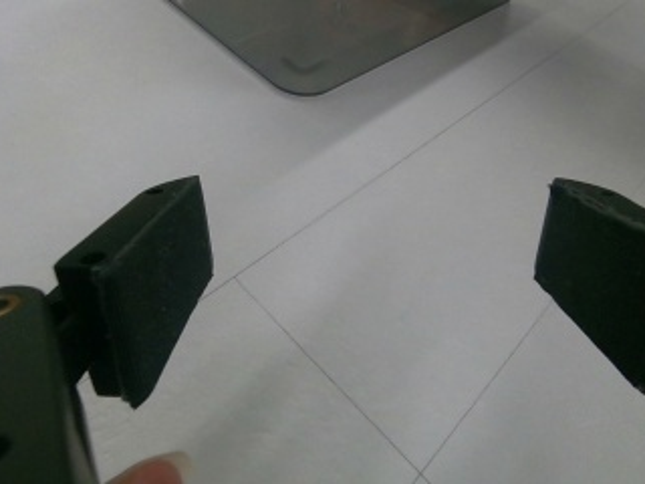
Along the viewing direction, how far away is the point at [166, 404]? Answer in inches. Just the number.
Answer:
5.5
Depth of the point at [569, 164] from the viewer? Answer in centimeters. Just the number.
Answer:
22.7
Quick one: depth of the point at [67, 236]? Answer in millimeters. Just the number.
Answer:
169
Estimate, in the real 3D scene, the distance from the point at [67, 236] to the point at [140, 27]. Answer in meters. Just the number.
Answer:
0.144
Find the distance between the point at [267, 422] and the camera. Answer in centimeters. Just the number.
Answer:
13.9
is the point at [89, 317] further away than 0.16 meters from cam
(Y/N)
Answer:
N
